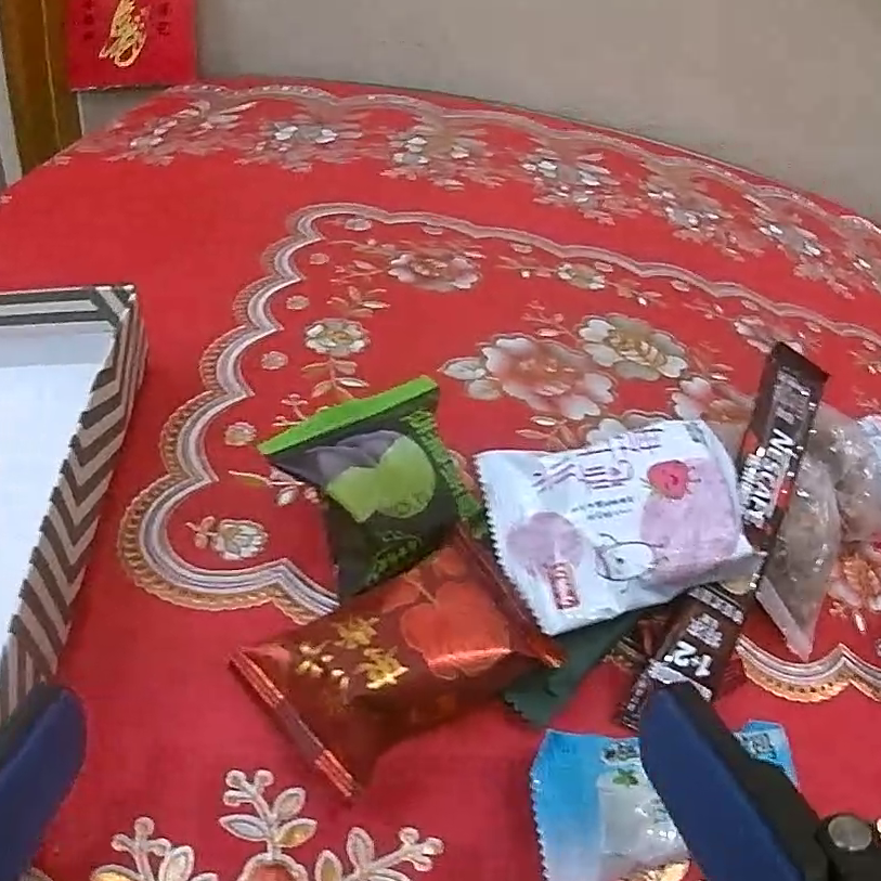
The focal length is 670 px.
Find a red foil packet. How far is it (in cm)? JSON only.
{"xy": [433, 640], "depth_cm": 16.0}
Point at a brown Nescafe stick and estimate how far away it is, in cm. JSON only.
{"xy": [698, 640], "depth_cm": 17.5}
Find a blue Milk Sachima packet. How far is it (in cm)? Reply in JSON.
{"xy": [601, 821], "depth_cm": 13.8}
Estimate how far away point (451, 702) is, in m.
0.164
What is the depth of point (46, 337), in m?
0.246
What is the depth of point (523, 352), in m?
0.286
